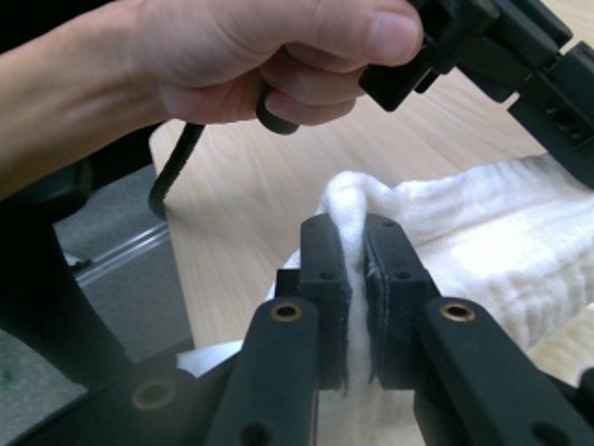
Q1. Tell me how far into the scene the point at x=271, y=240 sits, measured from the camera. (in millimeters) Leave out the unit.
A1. 269

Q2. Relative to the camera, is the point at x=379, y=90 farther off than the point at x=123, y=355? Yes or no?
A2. no

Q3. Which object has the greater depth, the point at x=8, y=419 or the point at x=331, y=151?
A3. point at x=8, y=419

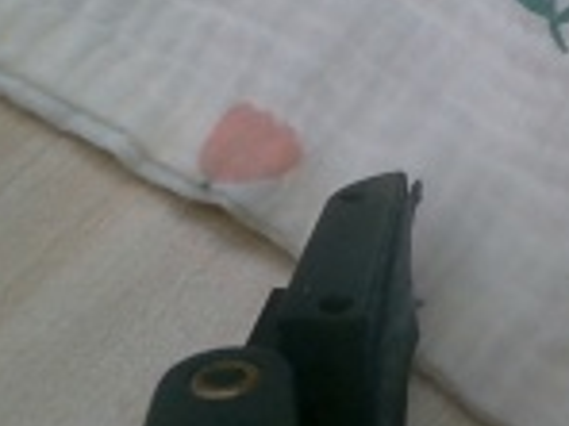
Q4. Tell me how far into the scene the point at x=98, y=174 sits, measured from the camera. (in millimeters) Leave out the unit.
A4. 134

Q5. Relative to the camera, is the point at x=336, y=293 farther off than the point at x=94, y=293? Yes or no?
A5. no

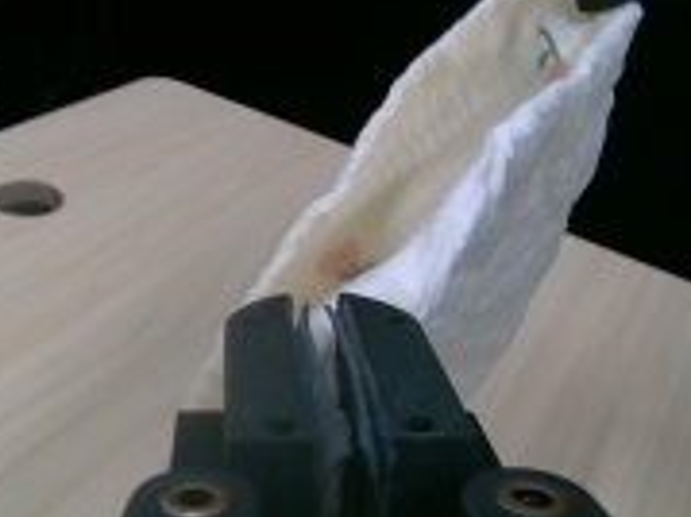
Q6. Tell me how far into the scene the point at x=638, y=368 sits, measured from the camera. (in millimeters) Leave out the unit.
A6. 516

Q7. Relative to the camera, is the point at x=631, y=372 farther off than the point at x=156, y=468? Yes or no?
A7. yes

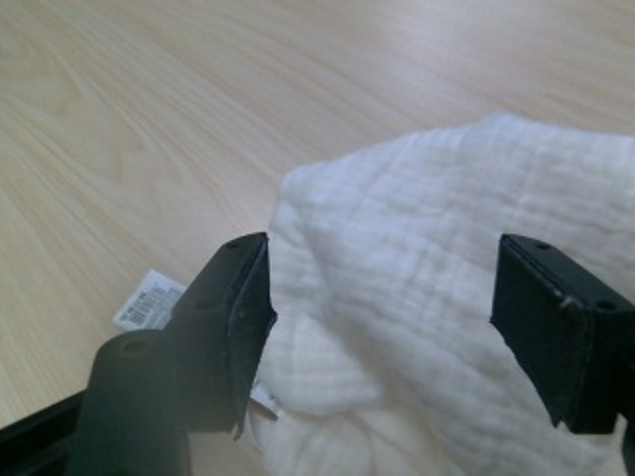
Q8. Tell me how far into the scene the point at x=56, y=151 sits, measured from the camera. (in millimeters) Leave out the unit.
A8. 261

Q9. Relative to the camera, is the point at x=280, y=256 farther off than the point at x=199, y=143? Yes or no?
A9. no

